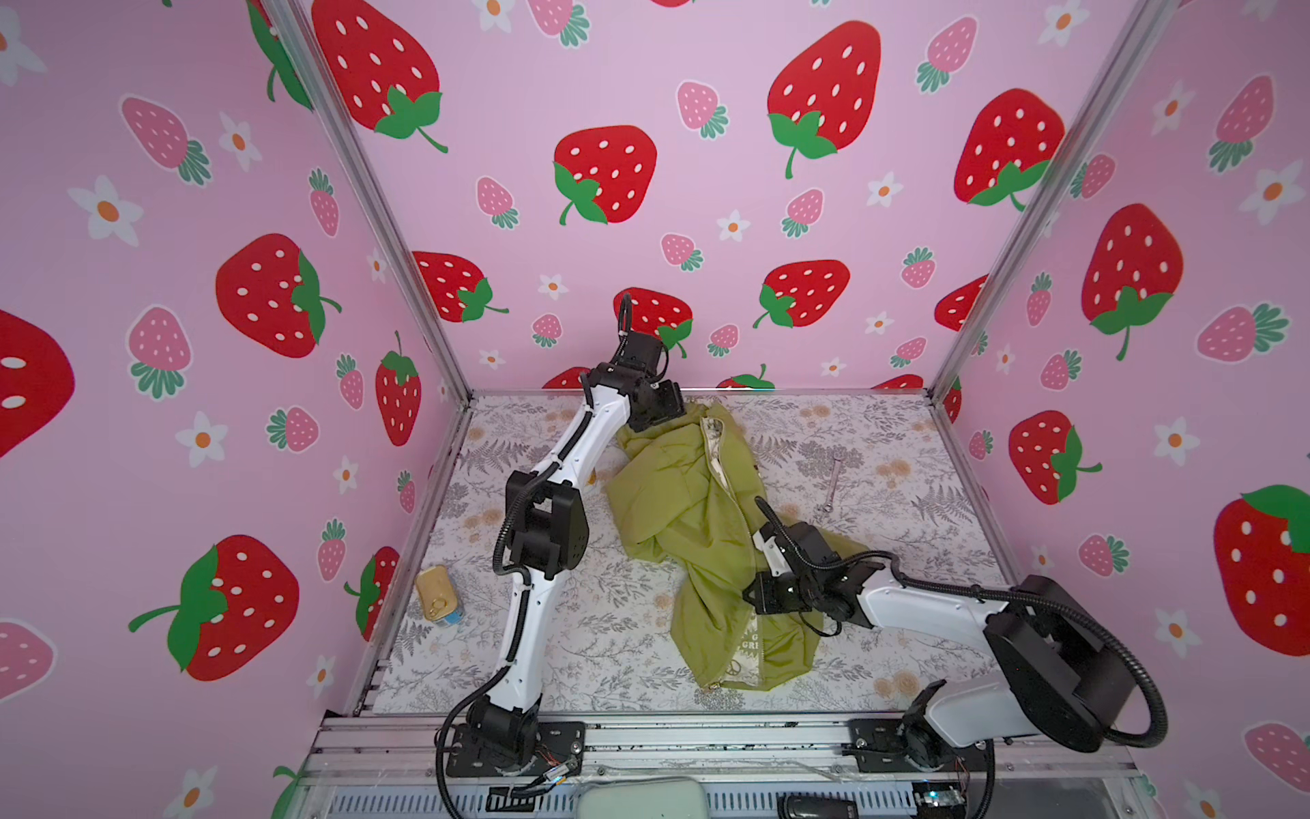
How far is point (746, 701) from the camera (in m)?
0.804
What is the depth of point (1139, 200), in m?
0.725
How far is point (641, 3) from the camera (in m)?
0.712
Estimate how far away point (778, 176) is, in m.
0.885
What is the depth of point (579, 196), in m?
0.907
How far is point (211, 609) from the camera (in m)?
0.598
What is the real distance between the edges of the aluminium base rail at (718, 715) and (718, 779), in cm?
8.4
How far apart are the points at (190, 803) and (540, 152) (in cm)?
101.0
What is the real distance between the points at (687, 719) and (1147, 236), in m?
0.990
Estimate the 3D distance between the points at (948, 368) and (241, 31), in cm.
140.1
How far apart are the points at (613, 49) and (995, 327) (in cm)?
91.9
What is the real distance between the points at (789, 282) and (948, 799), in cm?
92.2
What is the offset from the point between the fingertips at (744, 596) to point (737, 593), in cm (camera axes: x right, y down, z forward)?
-1.2, -0.5, -0.1
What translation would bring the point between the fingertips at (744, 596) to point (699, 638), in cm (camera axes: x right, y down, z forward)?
-8.4, 5.5, -5.2
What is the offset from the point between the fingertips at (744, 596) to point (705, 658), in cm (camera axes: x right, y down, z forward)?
-7.4, 8.1, -6.9
